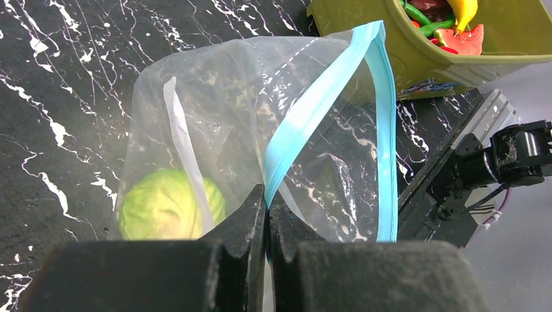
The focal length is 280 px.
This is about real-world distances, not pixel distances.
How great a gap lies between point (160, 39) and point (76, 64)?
10.7cm

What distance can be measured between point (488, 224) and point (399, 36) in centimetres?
40.7

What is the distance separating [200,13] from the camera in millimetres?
415

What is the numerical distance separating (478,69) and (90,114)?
514 mm

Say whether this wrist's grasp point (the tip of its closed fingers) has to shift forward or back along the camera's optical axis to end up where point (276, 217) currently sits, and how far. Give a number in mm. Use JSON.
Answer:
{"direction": "back", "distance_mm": 49}

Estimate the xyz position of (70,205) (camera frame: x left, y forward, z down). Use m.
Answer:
(0.205, 0.284, 0.048)

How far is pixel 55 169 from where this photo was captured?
11.35 inches

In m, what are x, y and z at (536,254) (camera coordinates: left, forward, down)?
(-0.515, 0.540, 0.186)

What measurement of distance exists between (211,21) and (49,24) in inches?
7.85

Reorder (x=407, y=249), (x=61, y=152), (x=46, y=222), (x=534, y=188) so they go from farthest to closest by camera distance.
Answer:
(x=534, y=188)
(x=61, y=152)
(x=46, y=222)
(x=407, y=249)

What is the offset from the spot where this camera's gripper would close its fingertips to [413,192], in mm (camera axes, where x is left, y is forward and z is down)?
(-241, 319, 38)

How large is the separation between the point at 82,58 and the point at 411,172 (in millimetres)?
508

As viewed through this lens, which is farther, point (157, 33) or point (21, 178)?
point (157, 33)

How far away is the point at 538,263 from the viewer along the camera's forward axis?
534 mm

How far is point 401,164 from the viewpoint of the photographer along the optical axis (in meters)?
0.476

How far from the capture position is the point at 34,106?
0.979 ft

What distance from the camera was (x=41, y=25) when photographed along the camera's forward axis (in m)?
0.326

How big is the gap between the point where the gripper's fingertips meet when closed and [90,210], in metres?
0.235

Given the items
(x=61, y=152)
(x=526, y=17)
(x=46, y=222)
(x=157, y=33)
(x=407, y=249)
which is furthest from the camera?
(x=526, y=17)

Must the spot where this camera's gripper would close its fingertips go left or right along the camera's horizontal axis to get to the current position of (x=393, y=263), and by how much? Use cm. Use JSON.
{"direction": "right", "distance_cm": 1.6}

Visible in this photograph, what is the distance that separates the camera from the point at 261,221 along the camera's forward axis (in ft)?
0.331

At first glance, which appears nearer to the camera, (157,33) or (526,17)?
(157,33)

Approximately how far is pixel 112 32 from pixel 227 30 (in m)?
0.157

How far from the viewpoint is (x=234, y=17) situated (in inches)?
17.19

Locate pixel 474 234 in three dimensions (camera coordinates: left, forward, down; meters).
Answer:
(-0.361, 0.492, 0.135)

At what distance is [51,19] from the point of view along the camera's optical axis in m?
0.332

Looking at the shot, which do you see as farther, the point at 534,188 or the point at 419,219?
the point at 534,188
